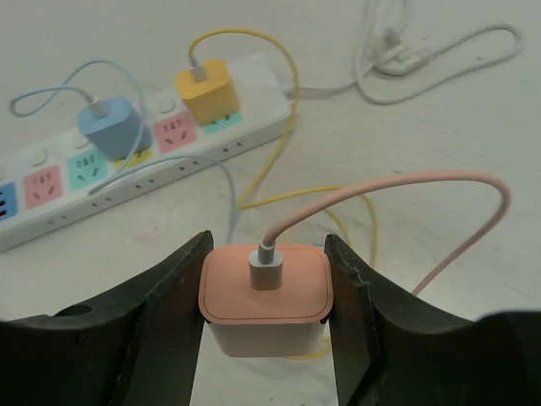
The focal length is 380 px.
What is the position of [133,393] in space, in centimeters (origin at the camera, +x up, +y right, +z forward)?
(-3.6, -2.5, 7.2)

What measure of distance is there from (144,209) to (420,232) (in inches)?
9.46

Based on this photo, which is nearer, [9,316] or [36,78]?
[9,316]

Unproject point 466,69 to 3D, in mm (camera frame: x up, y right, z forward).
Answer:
(124, 182, 343)

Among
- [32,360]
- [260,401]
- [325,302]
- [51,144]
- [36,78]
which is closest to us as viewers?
[32,360]

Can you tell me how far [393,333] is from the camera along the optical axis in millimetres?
61

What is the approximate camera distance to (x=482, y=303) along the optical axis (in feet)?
0.901

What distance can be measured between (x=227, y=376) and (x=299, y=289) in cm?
19.9

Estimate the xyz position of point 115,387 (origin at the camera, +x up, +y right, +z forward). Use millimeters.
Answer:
(-31, -26, 65)

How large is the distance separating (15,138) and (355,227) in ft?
1.185

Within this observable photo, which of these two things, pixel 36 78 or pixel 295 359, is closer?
pixel 295 359

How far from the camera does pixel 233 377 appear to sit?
287 millimetres

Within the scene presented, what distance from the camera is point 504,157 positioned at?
0.311 metres

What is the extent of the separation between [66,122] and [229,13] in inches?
8.24

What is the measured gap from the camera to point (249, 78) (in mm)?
345

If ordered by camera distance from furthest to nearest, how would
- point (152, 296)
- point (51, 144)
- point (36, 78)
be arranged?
point (36, 78) > point (51, 144) > point (152, 296)

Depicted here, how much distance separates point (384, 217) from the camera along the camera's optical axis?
310 millimetres

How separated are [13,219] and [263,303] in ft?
1.000

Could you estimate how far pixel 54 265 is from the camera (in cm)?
34.5

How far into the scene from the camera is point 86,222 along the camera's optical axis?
13.98 inches

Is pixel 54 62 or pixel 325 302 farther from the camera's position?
pixel 54 62

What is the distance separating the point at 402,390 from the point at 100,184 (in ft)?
1.055

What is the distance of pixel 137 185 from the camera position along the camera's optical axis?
1.113 ft
